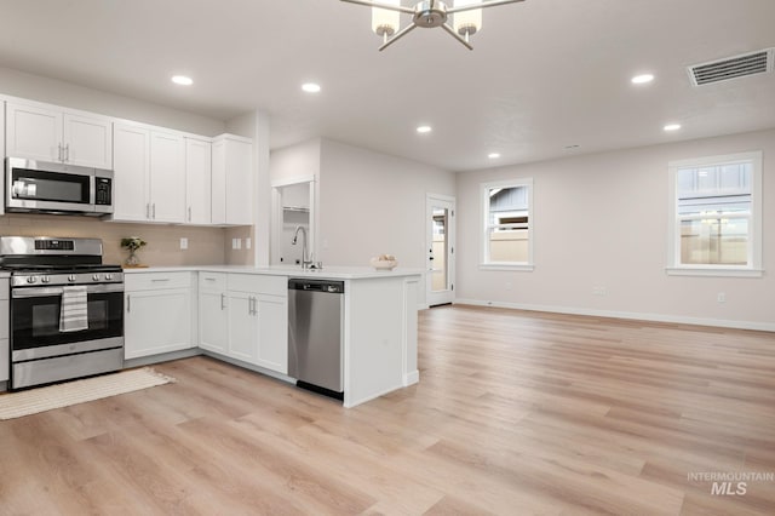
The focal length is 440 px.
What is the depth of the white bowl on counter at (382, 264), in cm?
325.4
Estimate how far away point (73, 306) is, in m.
3.408
